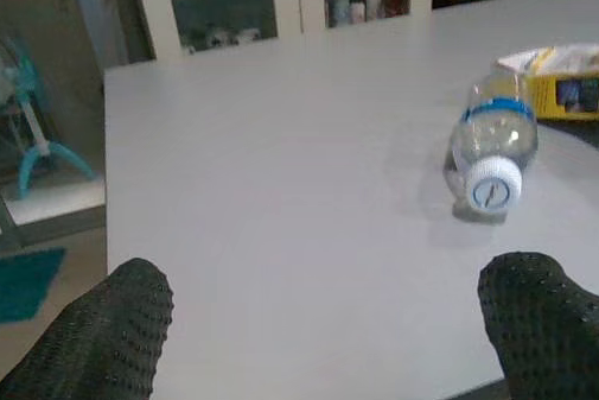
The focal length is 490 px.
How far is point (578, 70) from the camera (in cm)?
34.4
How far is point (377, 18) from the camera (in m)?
1.21
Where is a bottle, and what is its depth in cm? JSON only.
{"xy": [492, 141], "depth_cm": 29.6}
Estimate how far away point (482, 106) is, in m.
0.31
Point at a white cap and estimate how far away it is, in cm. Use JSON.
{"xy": [492, 179], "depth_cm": 26.1}
